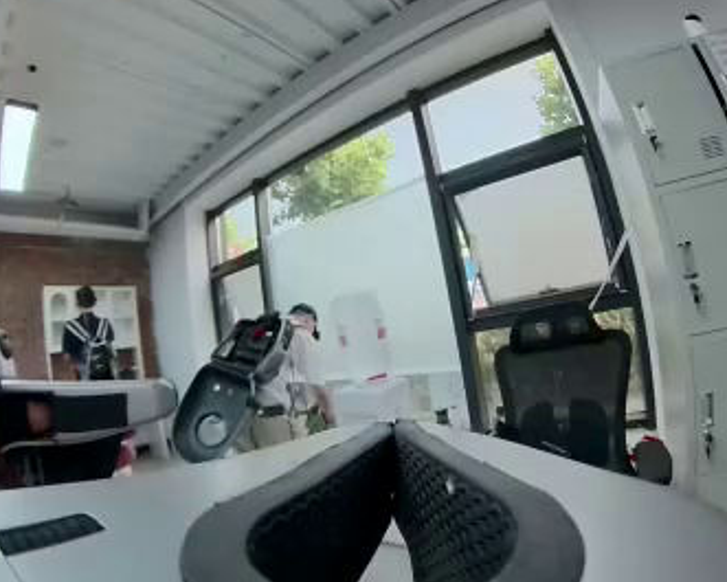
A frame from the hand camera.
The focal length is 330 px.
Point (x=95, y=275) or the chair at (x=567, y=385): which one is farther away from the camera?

Point (x=95, y=275), it's more distant.

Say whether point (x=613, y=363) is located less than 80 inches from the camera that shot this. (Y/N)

Y

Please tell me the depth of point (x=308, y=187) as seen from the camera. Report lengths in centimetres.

The camera is 262.3 centimetres from point (x=308, y=187).

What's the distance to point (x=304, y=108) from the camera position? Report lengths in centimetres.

Roughly 215.7 centimetres from the viewpoint.

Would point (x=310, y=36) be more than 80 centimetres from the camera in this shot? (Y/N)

Y

